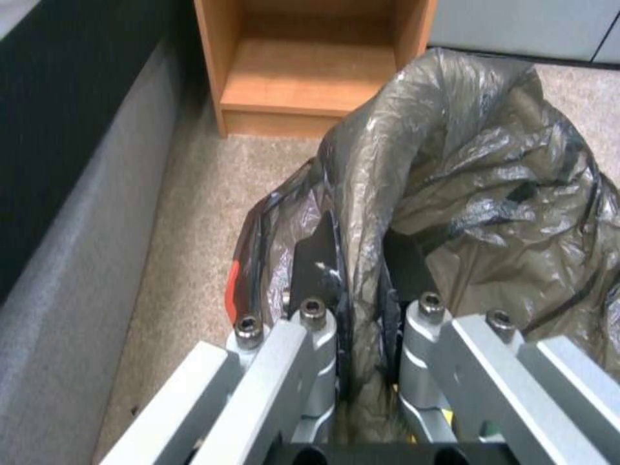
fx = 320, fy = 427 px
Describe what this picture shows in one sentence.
A metal gripper with black fingertips is holding a dark, translucent plastic bag above a carpeted floor, with a wooden cabinet or shelf behind it.

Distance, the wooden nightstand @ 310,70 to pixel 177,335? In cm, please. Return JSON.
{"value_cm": 48.1}

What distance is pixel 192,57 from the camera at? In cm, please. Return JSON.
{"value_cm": 78.2}

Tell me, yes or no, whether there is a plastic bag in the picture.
Yes, there is.

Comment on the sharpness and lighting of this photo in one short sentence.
The photo is evenly lit but slightly soft and grainy.

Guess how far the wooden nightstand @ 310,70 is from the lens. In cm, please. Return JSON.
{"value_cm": 68.5}

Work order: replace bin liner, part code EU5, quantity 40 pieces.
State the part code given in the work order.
The part code is EU5.

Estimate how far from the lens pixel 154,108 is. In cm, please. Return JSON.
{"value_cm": 55.6}

